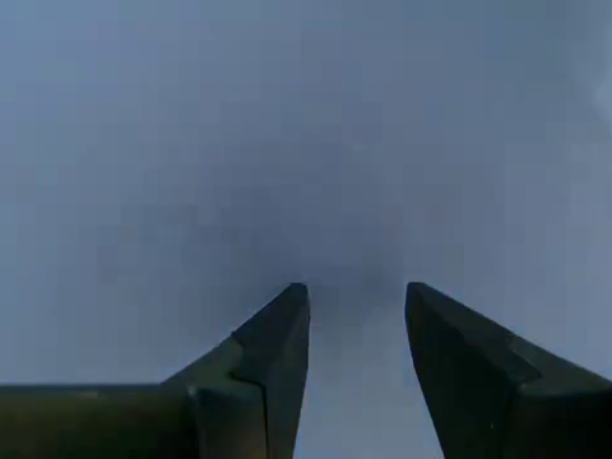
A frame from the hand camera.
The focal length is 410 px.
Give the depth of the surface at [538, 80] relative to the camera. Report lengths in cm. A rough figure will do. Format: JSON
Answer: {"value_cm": 12}
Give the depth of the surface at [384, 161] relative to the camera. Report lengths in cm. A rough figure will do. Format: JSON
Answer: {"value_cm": 11}
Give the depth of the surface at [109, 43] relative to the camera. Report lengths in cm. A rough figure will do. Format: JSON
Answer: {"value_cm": 10}
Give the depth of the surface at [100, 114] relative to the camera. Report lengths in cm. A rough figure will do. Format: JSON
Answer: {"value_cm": 10}
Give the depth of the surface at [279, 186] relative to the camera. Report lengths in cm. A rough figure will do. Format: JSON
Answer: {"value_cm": 11}
